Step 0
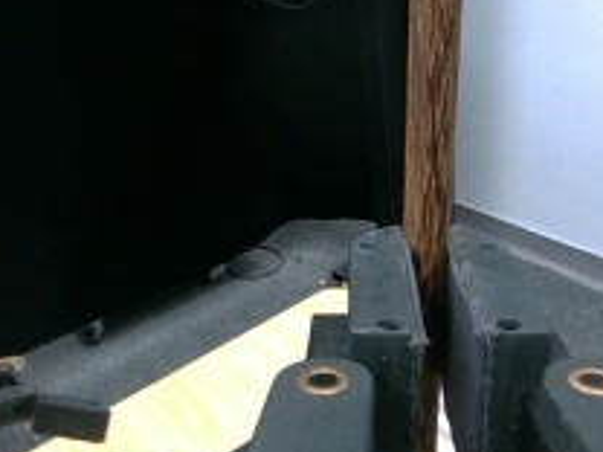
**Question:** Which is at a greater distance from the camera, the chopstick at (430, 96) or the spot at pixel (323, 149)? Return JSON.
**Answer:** {"answer": "spot at pixel (323, 149)"}

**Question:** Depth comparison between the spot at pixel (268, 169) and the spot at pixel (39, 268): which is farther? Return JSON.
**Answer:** {"answer": "spot at pixel (268, 169)"}

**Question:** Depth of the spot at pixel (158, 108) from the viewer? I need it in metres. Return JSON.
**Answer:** {"answer_m": 1.6}

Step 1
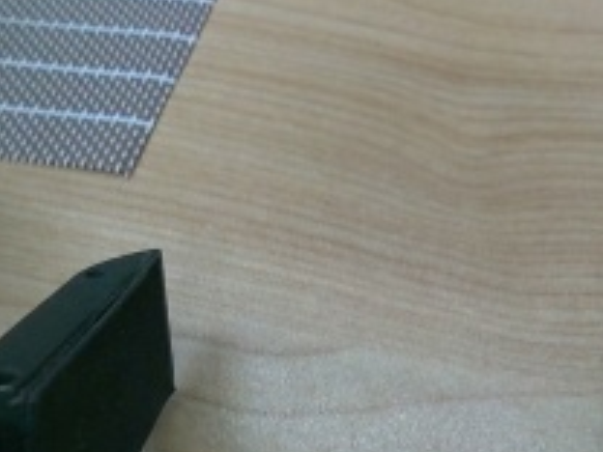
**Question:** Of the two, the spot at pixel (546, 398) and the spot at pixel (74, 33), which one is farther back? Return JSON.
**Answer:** {"answer": "spot at pixel (74, 33)"}

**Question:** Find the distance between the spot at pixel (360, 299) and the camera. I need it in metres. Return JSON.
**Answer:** {"answer_m": 0.1}

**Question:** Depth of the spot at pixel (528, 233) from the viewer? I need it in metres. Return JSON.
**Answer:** {"answer_m": 0.1}

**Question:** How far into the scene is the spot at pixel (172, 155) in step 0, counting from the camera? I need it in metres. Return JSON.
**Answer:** {"answer_m": 1.7}

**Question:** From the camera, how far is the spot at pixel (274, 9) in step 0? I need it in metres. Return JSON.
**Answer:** {"answer_m": 1.7}

